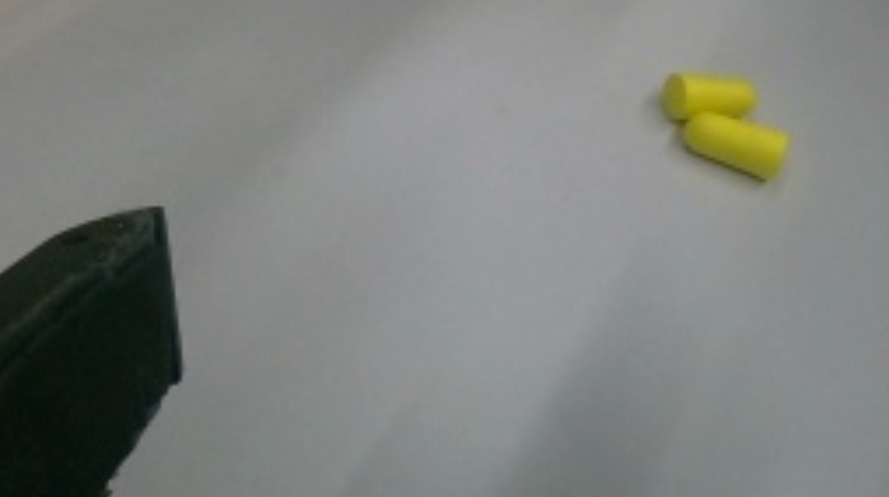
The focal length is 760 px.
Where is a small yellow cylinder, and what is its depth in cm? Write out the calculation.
Pixel: (736, 141)
Edge pixels: (689, 127), (782, 158)
Span in pixels = √((782 - 689)² + (158 - 127)²) = 98 px
Actual span ≈ 2.4 cm
Depth = focal length × actual span / span in pixels = 760 × 2.4 / 98 = 18.6 cm
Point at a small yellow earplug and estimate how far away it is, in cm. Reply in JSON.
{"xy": [694, 92], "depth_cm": 19.7}
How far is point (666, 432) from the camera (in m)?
0.152
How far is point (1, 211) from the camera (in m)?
0.161
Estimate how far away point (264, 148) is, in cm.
18.2
